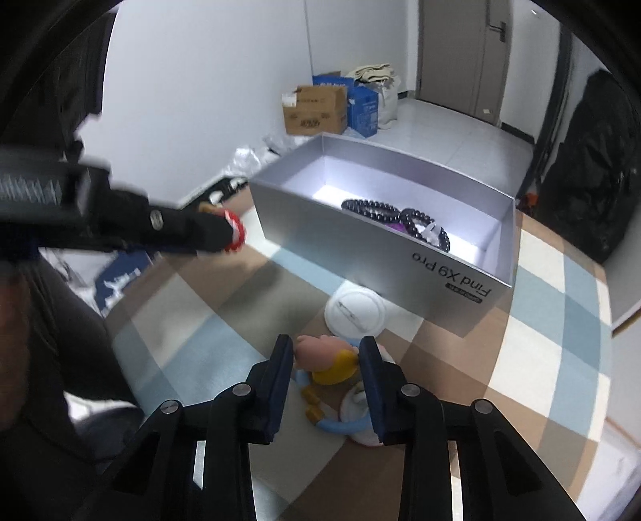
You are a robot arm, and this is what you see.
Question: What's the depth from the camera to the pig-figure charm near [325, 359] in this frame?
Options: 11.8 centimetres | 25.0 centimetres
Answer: 11.8 centimetres

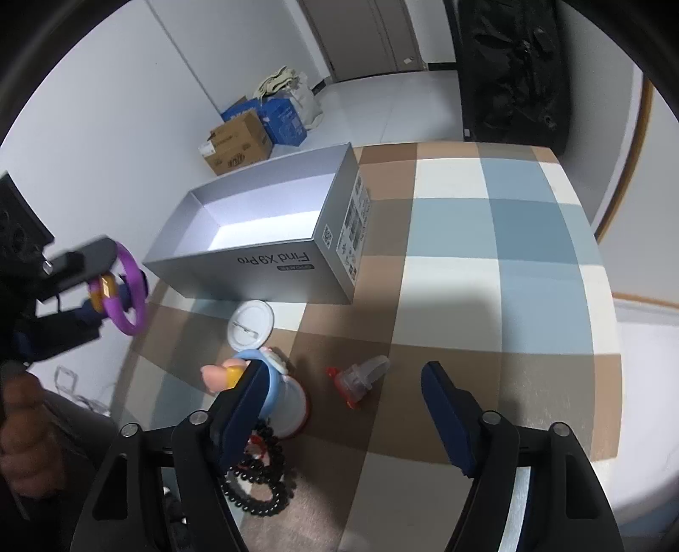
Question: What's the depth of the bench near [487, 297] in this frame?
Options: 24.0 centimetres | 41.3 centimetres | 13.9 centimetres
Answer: 13.9 centimetres

